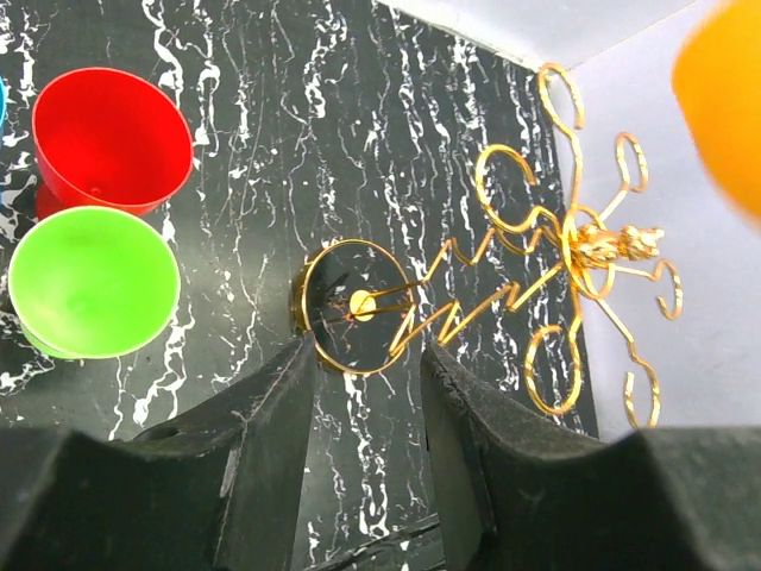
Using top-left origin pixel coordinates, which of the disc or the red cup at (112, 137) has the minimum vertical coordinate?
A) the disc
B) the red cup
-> B
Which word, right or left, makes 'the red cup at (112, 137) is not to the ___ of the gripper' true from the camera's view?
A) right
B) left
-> A
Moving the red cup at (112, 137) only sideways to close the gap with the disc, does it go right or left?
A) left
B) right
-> B
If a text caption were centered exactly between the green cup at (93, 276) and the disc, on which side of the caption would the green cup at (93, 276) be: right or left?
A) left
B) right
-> A
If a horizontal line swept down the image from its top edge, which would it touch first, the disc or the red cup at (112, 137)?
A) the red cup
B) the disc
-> A
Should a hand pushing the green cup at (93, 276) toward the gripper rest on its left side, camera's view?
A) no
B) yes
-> B
